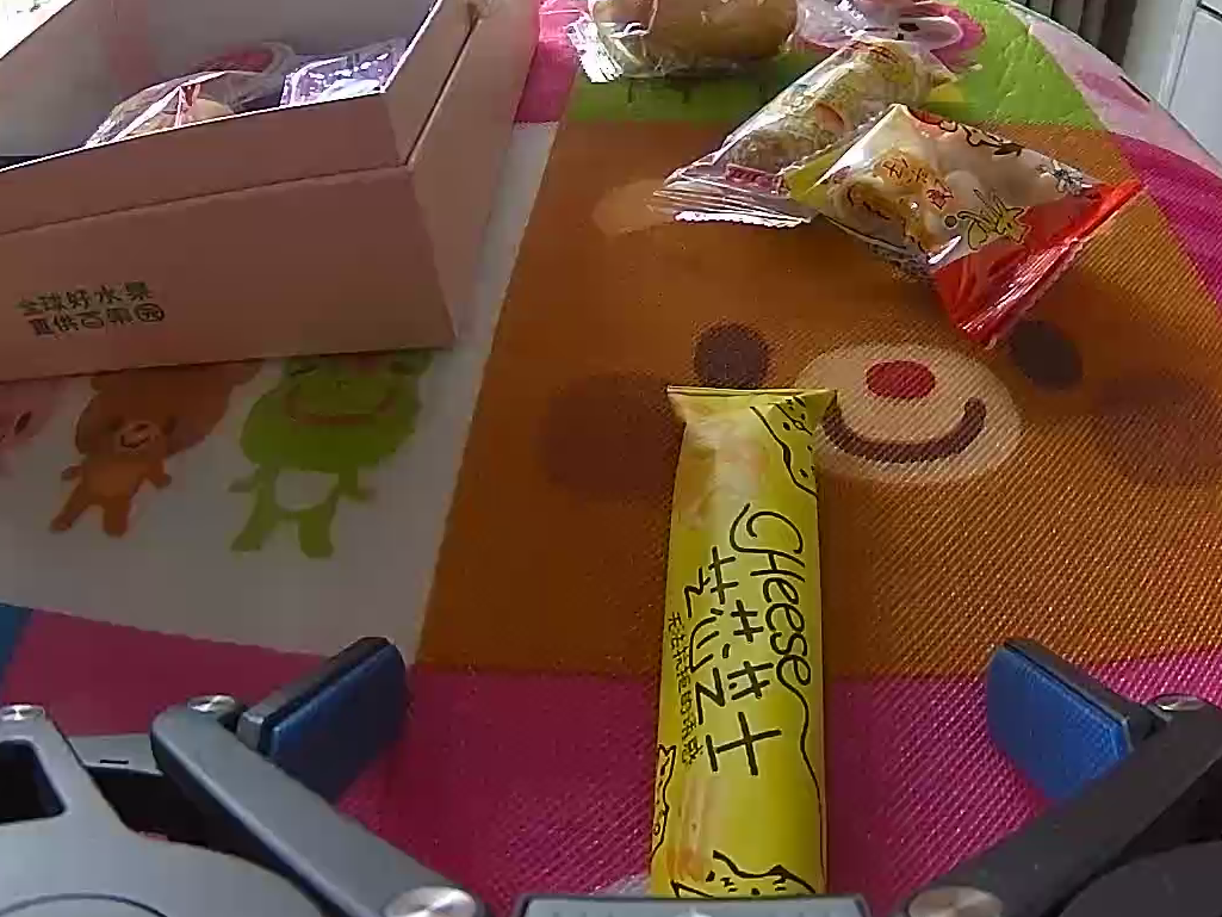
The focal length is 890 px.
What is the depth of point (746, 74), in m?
0.308
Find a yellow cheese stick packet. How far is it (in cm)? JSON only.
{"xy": [744, 634], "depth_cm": 13.6}
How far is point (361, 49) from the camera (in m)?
0.333
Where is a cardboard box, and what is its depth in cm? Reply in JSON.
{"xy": [205, 279], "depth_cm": 19.2}
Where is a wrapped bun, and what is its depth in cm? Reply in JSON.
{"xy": [695, 11], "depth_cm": 28.5}
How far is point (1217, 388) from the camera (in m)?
0.198
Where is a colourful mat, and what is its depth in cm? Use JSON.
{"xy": [1099, 539], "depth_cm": 16.9}
